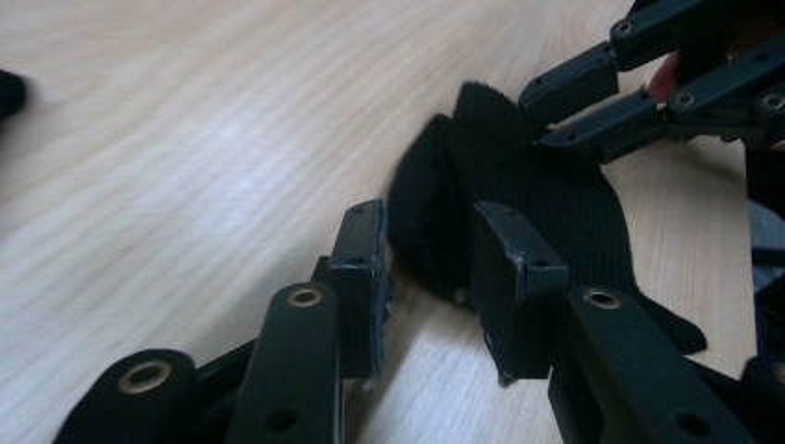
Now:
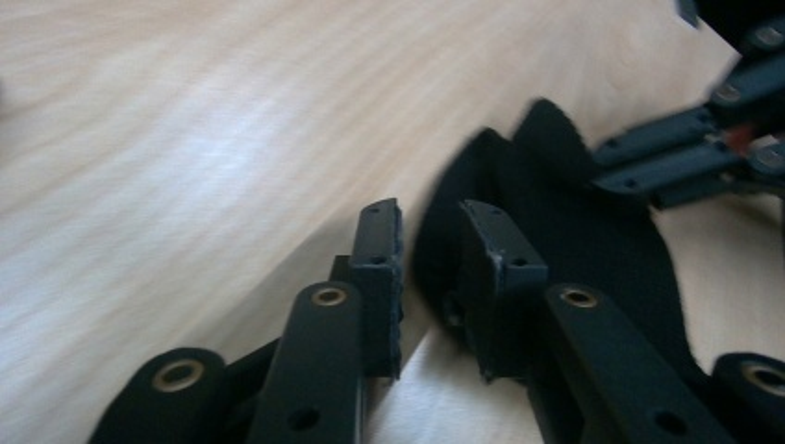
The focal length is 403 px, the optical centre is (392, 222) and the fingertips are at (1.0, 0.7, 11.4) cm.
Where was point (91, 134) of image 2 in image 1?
[105, 124]
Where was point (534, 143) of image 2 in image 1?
[477, 120]
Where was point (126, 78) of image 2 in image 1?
[133, 80]
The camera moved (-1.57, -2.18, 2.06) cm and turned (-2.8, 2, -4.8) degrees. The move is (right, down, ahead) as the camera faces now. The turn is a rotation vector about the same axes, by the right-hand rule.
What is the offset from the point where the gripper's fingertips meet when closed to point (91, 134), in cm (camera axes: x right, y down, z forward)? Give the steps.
In image 1: (105, 124)
Lens distortion: small
Without the rotation = (105, 124) rotated by (2.8, -2, 4.8) degrees = (89, 75)
Disparity in y = 75 - 134 = -59 px
Pixels from centre = 75 - 222 = -147 px
Depth = (focal length · move down - pixels from centre · move ahead) / disparity = (403 · (-2.18) - (-147) · 2.06) / (-59) = (-878.54 - (-302.82)) / (-59) = -575.72 / (-59) = 9.8 cm
Right of the camera = (x - centre x) · depth / focal length = (91 - 392) · 9.8 / 403 = -7.3 cm
Down from the camera = (y - centre y) · depth / focal length = (134 - 222) · 9.8 / 403 = -2.1 cm
From the fingertips = (right, down, depth) - fingertips = (-7.3, -2.1, 9.8) - (1.0, 0.7, 11.4) = (-8.3, -2.8, -1.6) cm
Would closing now pinch that exact spot? no
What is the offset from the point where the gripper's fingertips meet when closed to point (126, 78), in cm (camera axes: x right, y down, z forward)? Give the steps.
In image 1: (133, 80)
Lens distortion: small
Without the rotation = (133, 80) rotated by (2.8, -2, 4.8) degrees = (121, 31)
Disparity in y = 31 - 78 = -47 px
Pixels from centre = 31 - 222 = -191 px
Depth = (focal length · move down - pixels from centre · move ahead) / disparity = (403 · (-2.18) - (-191) · 2.06) / (-47) = (-878.54 - (-393.46)) / (-47) = -485.08 / (-47) = 10.3 cm
Right of the camera = (x - centre x) · depth / focal length = (126 - 392) · 10.3 / 403 = -6.8 cm
Down from the camera = (y - centre y) · depth / focal length = (78 - 222) · 10.3 / 403 = -3.7 cm
From the fingertips = (right, down, depth) - fingertips = (-6.8, -3.7, 10.3) - (1.0, 0.7, 11.4) = (-7.8, -4.4, -1.1) cm
Would closing now pinch that exact spot? no
